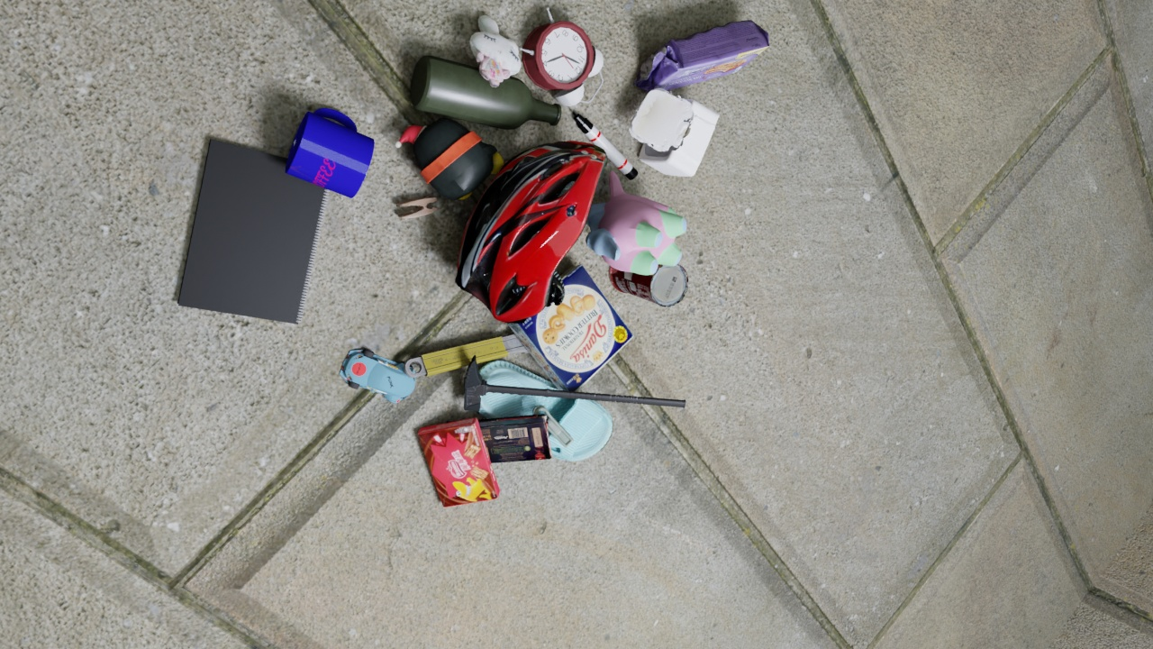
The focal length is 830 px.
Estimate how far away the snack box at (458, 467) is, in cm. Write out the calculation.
Edge pixels: (445, 422), (470, 503)
Real size ≈ 12.6 cm
Size in the image = √((470 - 445)² + (503 - 422)²) = 85 px
Distance = focal length × real size / size in the image = 830 × 12.6 / 85 = 123.0 cm
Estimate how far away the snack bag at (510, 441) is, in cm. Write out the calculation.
Edge pixels: (482, 439), (548, 433)
Real size ≈ 9.8 cm
Size in the image = √((548 - 482)² + (439 - 433)²) = 66 px
Distance = focal length × real size / size in the image = 830 × 9.8 / 66 = 123.2 cm
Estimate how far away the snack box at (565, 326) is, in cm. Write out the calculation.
Edge pixels: (562, 277), (618, 352)
Real size ≈ 14.1 cm
Size in the image = √((618 - 562)² + (352 - 277)²) = 94 px
Distance = focal length × real size / size in the image = 830 × 14.1 / 94 = 124.5 cm
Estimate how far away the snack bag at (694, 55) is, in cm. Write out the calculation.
Edge pixels: (637, 79), (769, 39)
Real size ≈ 20.9 cm
Size in the image = √((769 - 637)² + (79 - 39)²) = 138 px
Distance = focal length × real size / size in the image = 830 × 20.9 / 138 = 125.7 cm
